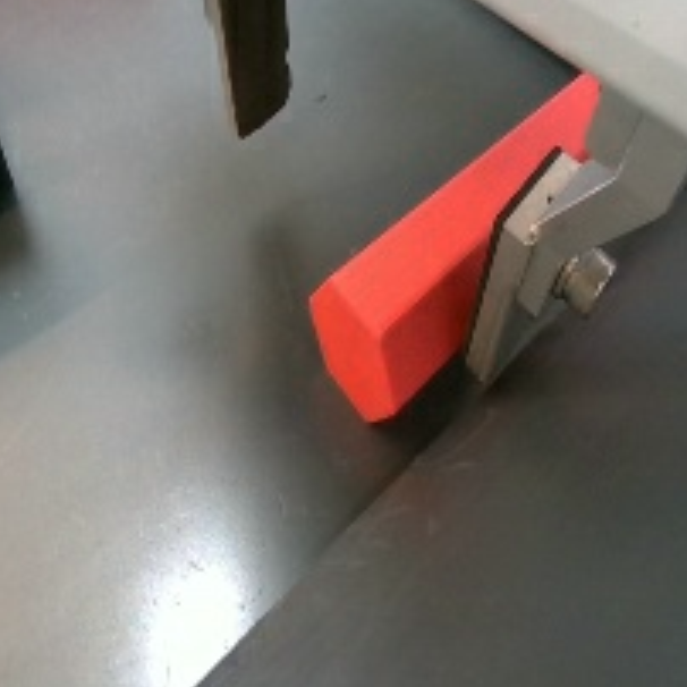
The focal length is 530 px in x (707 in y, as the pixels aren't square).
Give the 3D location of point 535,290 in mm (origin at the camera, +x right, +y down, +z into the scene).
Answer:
(40, -8, 112)

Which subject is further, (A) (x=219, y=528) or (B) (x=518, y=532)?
(A) (x=219, y=528)

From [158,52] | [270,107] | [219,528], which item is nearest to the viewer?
[219,528]

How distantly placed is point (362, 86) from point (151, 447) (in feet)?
0.45

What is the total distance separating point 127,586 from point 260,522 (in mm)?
32

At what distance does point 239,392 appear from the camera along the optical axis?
0.15 m

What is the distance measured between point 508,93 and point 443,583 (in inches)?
6.59

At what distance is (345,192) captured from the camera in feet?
0.60

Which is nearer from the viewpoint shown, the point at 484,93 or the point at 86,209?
the point at 86,209

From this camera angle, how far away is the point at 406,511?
11.3 cm

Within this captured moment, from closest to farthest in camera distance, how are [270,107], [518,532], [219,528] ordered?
[518,532] → [219,528] → [270,107]

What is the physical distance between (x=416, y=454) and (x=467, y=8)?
0.18m

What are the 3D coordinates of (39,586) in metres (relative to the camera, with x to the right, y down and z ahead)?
(-0.070, 0.042, 0.122)

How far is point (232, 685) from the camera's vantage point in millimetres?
99

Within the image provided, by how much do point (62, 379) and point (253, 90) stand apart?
8.2cm

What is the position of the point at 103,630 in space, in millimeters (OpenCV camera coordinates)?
(-53, 48, 118)

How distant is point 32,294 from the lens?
0.518 ft

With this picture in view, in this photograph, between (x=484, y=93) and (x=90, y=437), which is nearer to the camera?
(x=90, y=437)

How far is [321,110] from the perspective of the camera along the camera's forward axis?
0.20 m

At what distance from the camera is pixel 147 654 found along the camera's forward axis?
0.12 metres

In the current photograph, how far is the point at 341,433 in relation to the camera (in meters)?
0.14

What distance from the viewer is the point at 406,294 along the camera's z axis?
12.4 centimetres
